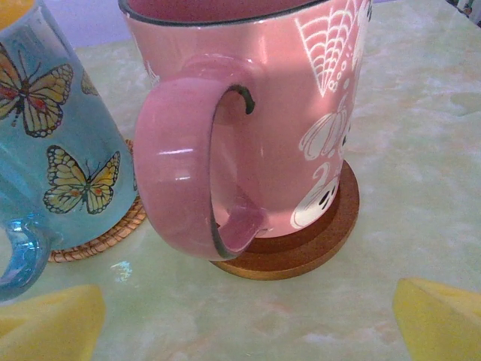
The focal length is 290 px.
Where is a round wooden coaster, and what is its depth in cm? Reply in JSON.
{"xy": [315, 241], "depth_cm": 15.6}
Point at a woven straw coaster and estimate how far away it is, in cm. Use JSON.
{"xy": [104, 237], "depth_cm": 18.3}
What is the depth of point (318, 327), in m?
0.140
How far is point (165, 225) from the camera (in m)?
0.069
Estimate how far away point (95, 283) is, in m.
0.169
